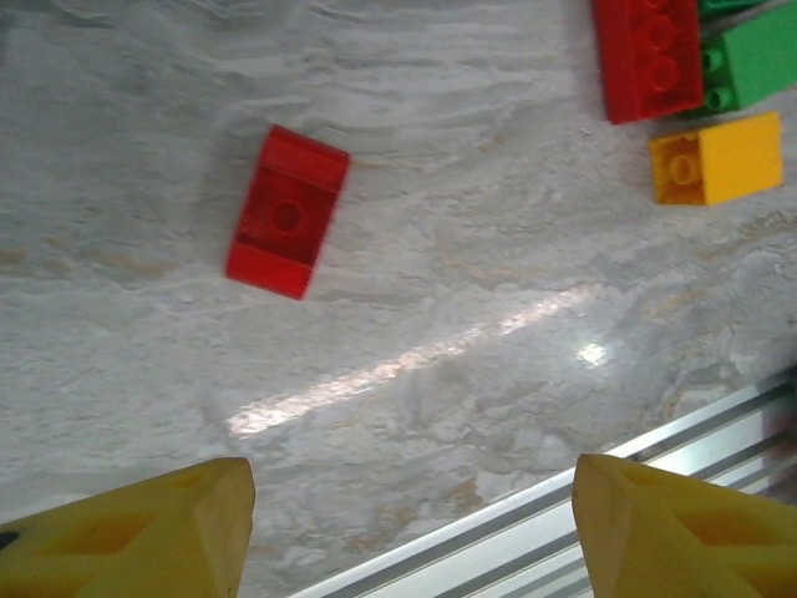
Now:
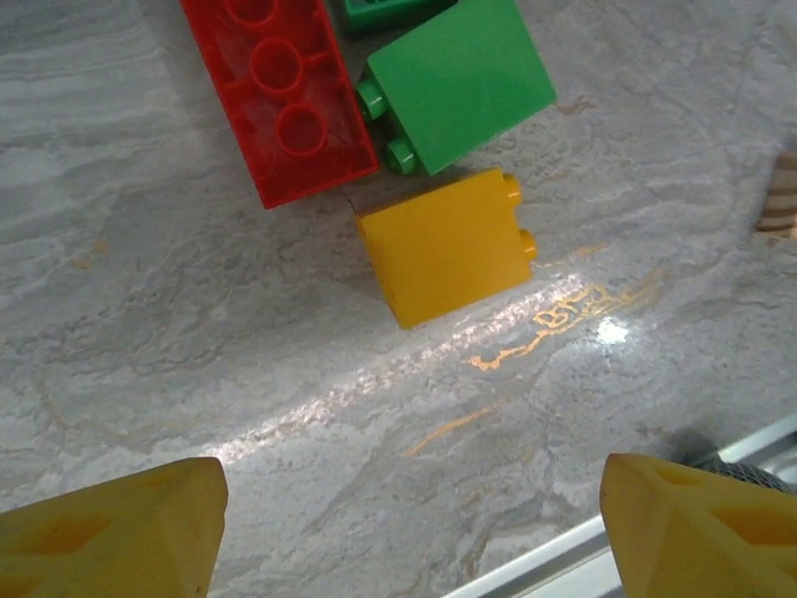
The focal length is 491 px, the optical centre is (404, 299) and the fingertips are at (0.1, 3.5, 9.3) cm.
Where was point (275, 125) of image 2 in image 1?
[650, 68]
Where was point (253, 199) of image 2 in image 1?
[594, 121]
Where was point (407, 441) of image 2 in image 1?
[649, 306]
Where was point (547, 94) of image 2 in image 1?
out of view
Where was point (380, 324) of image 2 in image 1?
[649, 219]
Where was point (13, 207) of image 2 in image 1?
[455, 104]
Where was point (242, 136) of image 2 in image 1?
[634, 71]
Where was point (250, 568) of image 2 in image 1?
[533, 391]
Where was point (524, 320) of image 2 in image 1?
[733, 228]
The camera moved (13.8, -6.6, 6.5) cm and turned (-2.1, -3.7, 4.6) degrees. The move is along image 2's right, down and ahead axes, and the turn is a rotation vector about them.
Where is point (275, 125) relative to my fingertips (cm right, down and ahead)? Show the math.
Match in image 1: (650, 68)
Lens distortion: small
Without the rotation = (650, 68) rotated by (2.1, 3.7, -4.6) degrees = (675, 16)
Shift in x = 675 - 275 = 400 px
Pixels from centre = 675 - 404 = 271 px
Depth = (focal length * move right - pixels from centre * move ahead) / shift = (491 * 13.8 - 271 * 6.5) / 400 = (6775.8 - 1761.5) / 400 = 5014.3 / 400 = 12.5 cm
Right of the camera = (x - centre x) * depth / focal length = (275 - 404) * 12.5 / 491 = -3.3 cm
Down from the camera = (y - centre y) * depth / focal length = (125 - 299) * 12.5 / 491 = -4.4 cm
Offset = (right, down, depth) - fingertips = (-3.3, -4.4, 12.5) - (0.1, 3.5, 9.3) = (-3.4, -7.9, 3.2) cm
Between the fingers? no
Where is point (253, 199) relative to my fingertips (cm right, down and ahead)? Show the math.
Match in image 1: (594, 121)
Lens distortion: small
Without the rotation = (594, 121) rotated by (2.1, 3.7, -4.6) degrees = (618, 79)
Shift in x = 618 - 253 = 365 px
Pixels from centre = 618 - 404 = 214 px
Depth = (focal length * move right - pixels from centre * move ahead) / shift = (491 * 13.8 - 214 * 6.5) / 365 = (6775.8 - 1391) / 365 = 5384.8 / 365 = 14.8 cm
Right of the camera = (x - centre x) * depth / focal length = (253 - 404) * 14.8 / 491 = -4.6 cm
Down from the camera = (y - centre y) * depth / focal length = (199 - 299) * 14.8 / 491 = -3.0 cm
Offset = (right, down, depth) - fingertips = (-4.6, -3.0, 14.8) - (0.1, 3.5, 9.3) = (-4.7, -6.5, 5.5) cm
Between the fingers? no
